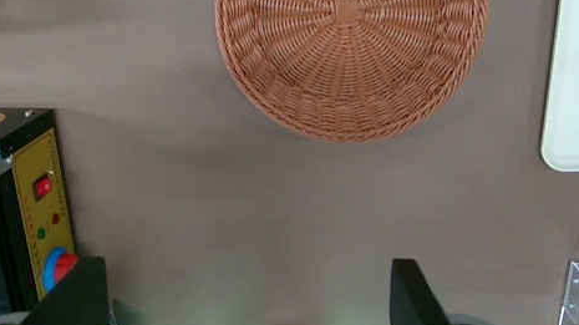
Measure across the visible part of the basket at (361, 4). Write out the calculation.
Real size ≈ 28.9 cm
Opposite edges: (216, 4), (487, 4)
Size in the image = 487 - 216 = 271 px
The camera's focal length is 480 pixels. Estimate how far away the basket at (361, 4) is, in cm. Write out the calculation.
Distance from the camera = focal length * real size / size in the image = 480 * 28.9 / 271 = 51.2 cm
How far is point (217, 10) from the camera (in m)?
0.528
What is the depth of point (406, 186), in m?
0.641
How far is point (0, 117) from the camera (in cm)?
59.2
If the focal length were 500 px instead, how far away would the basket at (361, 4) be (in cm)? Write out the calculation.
Distance from the camera = focal length * real size / size in the image = 500 * 28.9 / 271 = 53.3 cm
